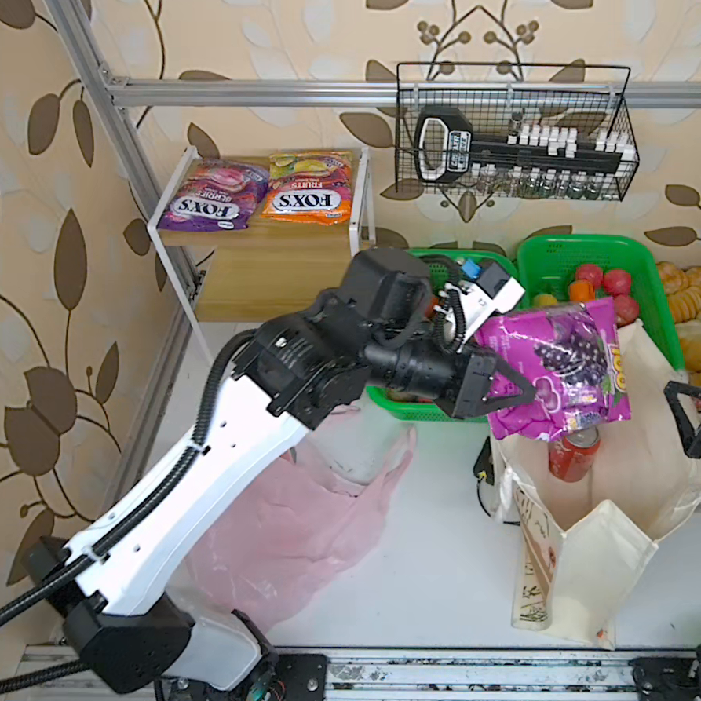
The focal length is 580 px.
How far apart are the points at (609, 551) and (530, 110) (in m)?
0.679
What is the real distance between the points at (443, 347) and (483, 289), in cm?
6.6
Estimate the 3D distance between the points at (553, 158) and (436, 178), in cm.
17.7
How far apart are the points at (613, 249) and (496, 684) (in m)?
0.802
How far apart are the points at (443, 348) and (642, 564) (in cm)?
32.2
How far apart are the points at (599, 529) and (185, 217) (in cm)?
68.8
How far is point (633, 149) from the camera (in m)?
0.844
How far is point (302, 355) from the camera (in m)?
0.437
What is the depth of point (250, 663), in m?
0.629
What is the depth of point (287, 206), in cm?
82.7
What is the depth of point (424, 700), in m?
0.740
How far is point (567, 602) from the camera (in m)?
0.797
